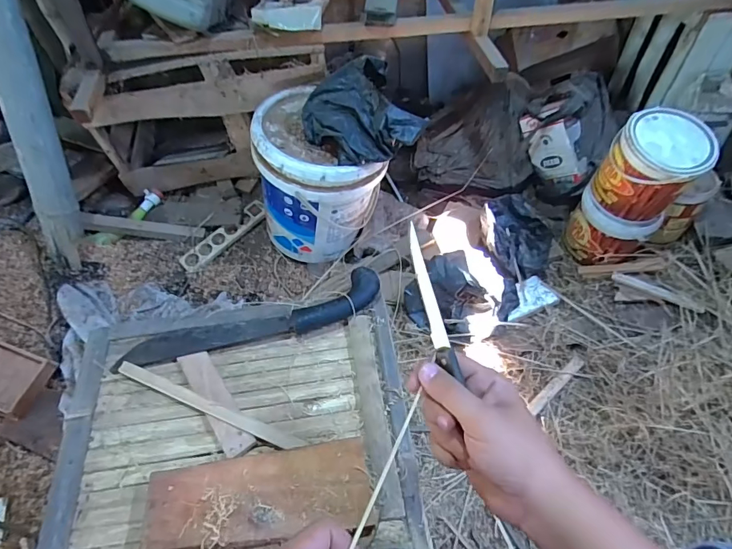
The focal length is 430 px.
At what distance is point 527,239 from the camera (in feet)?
3.59

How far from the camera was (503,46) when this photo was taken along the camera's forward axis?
1.38 meters

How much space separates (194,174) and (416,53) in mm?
878

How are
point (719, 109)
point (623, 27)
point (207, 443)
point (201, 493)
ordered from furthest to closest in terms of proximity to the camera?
point (623, 27) > point (719, 109) > point (207, 443) > point (201, 493)

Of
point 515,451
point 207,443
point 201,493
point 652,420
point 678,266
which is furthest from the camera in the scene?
point 678,266

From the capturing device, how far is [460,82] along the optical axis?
1.58m

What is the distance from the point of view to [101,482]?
48.0 centimetres

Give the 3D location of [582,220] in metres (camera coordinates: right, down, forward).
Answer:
(0.548, -0.137, 1.097)

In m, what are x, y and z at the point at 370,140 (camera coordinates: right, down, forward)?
(0.009, -0.270, 0.870)

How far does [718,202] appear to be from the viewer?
115.4cm

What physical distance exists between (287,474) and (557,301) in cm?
81.6

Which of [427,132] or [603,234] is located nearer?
[603,234]

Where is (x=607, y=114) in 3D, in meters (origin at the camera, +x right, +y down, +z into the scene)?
(0.699, -0.464, 1.254)

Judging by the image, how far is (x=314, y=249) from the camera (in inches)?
43.01

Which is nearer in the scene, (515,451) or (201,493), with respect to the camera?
(515,451)

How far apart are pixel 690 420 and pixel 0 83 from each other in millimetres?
1461

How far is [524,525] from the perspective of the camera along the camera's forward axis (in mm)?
314

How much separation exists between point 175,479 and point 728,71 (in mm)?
1582

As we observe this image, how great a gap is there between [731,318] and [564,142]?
57.0cm

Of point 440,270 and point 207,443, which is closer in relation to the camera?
point 207,443

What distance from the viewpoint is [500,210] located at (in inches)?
43.23

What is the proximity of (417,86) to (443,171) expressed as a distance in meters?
0.48

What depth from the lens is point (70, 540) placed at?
0.44 m
